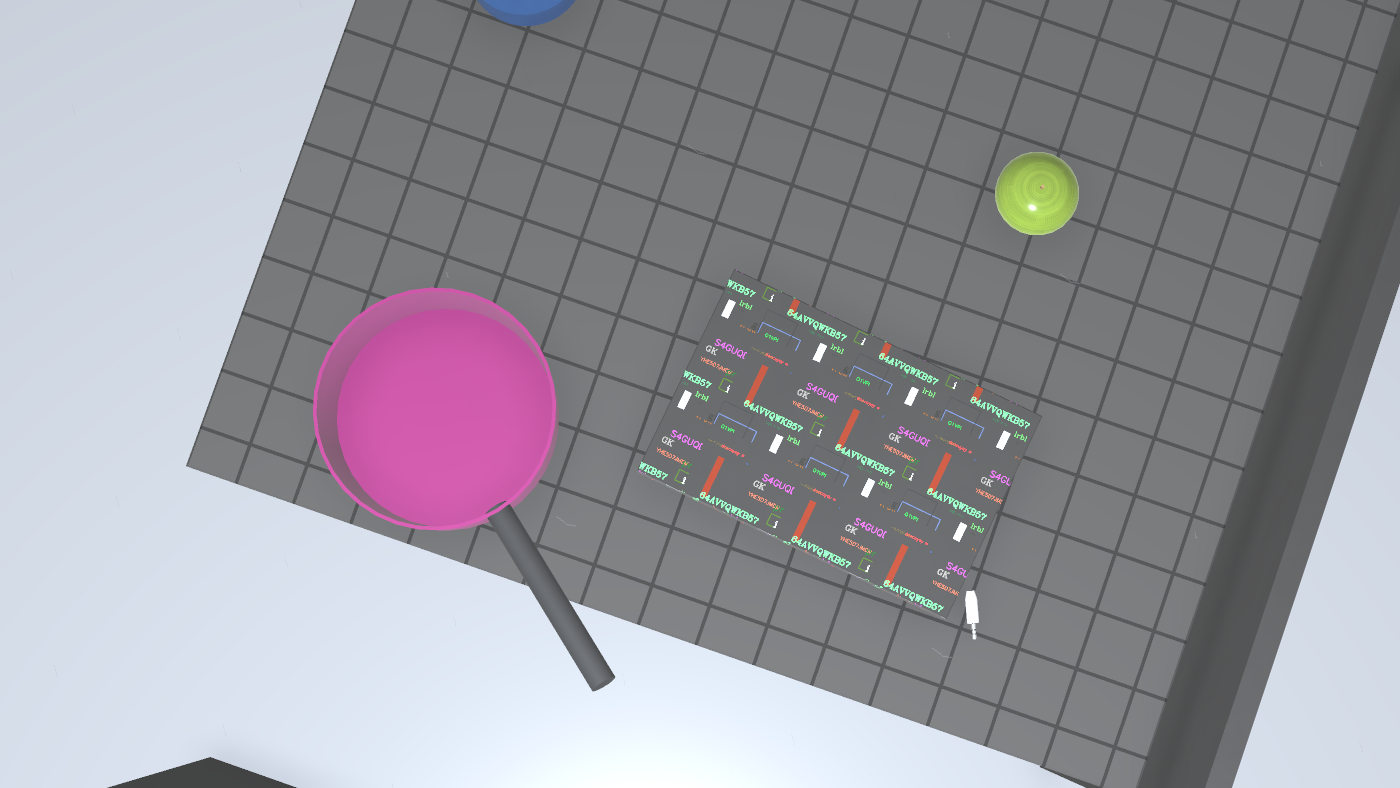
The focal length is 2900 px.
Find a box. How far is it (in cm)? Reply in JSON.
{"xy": [839, 444], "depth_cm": 244.5}
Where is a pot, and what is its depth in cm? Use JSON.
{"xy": [448, 429], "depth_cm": 249.4}
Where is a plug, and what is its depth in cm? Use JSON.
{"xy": [972, 611], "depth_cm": 247.6}
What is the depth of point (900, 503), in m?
2.442
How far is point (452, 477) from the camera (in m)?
2.491
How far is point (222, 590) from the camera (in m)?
3.304
